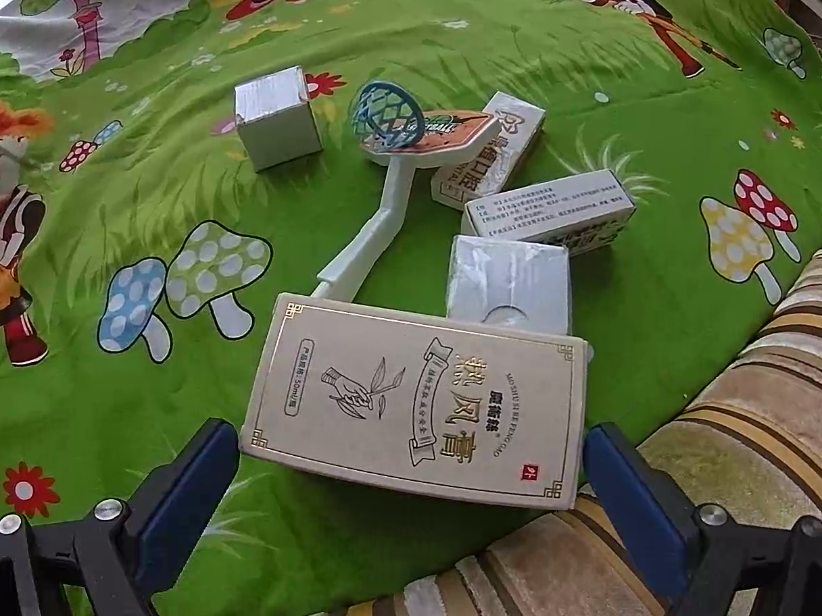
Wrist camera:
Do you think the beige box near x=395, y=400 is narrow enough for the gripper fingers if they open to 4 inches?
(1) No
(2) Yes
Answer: (2) Yes
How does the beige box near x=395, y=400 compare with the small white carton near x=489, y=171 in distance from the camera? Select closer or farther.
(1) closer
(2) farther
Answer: (1) closer
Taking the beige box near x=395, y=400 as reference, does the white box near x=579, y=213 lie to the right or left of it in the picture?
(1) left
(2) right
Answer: (2) right
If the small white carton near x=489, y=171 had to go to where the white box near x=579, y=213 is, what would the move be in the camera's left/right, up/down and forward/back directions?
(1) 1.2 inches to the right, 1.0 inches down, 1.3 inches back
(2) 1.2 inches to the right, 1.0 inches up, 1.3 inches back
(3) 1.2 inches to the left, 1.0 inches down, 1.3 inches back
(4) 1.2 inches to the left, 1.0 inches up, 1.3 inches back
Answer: (1) 1.2 inches to the right, 1.0 inches down, 1.3 inches back
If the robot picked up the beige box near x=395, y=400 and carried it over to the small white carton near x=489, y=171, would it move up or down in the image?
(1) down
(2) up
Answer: (2) up
